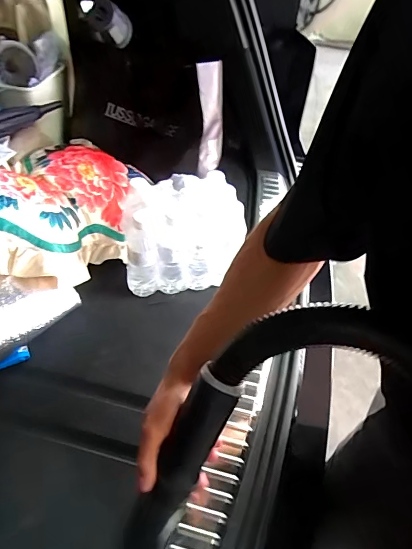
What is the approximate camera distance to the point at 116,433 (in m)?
0.56

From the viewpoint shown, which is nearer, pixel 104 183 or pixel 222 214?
pixel 222 214

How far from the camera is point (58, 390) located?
23.82 inches

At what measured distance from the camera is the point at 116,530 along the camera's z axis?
47.6 cm

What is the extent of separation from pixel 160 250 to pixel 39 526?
0.46 metres

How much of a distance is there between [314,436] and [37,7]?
116.3 centimetres

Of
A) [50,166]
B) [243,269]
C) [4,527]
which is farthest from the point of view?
[50,166]

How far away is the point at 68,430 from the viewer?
1.843 feet

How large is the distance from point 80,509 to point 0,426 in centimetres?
17.5

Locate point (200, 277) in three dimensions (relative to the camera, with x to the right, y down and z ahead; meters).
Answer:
(-0.011, 0.007, 0.772)

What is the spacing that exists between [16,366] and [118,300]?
0.22 metres

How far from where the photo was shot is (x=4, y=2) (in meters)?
0.92

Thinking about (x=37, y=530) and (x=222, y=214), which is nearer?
(x=37, y=530)

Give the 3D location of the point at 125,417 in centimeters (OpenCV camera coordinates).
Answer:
(-12.8, 22.6, 58.2)

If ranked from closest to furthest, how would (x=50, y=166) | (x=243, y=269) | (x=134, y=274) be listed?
(x=243, y=269) < (x=134, y=274) < (x=50, y=166)

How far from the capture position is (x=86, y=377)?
629mm

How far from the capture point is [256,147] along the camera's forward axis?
3.978ft

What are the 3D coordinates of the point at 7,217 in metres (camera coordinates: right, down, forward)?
(-0.335, -0.095, 0.633)

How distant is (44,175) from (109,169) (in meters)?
0.14

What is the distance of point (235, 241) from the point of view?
0.71 meters

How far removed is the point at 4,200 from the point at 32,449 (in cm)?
40.8

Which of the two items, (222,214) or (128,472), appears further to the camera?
(222,214)

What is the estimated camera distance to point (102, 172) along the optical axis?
2.808ft
